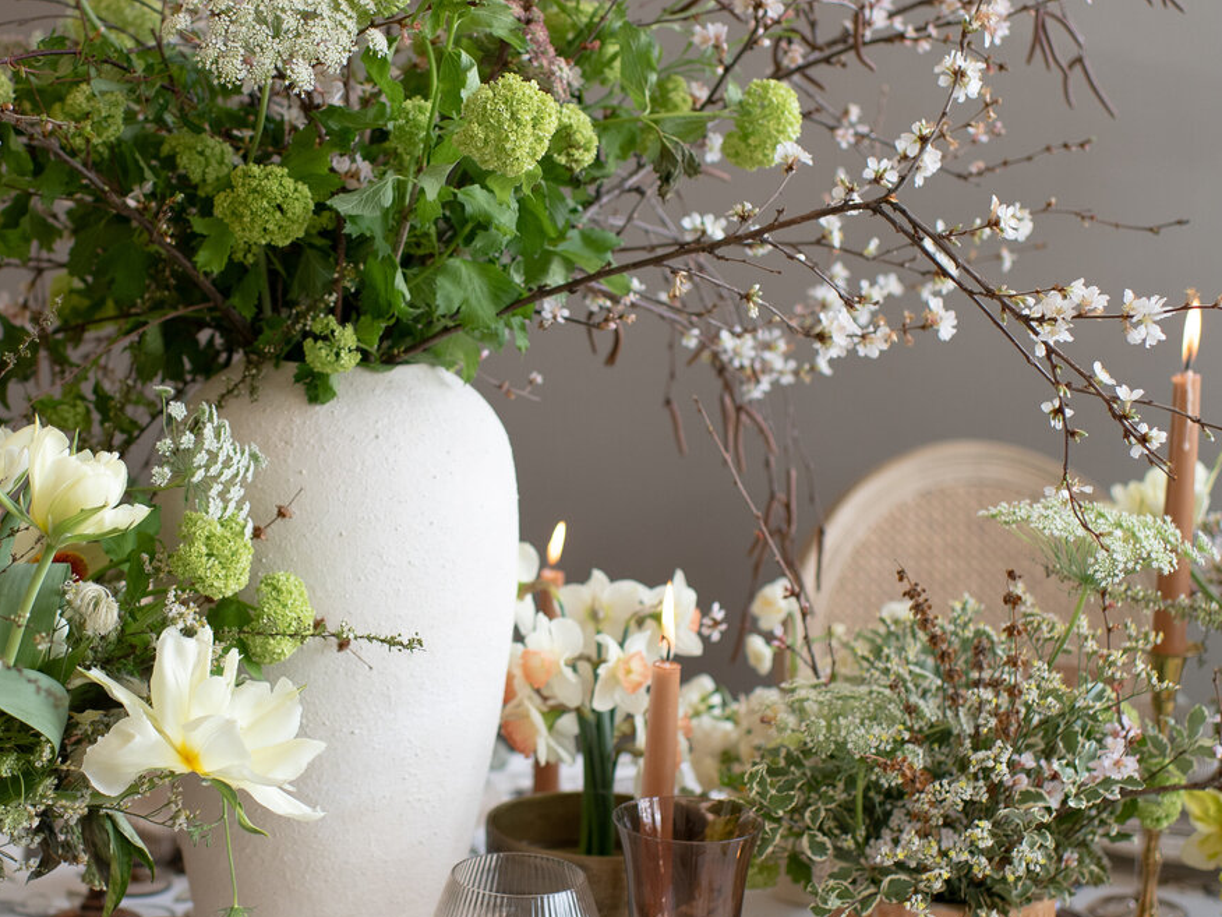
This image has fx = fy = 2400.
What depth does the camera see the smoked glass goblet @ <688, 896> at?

It's about 1.28 m away.

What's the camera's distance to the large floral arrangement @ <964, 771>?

It's roughly 1.32 m from the lens.

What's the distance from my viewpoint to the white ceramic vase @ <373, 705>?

1.33 m.

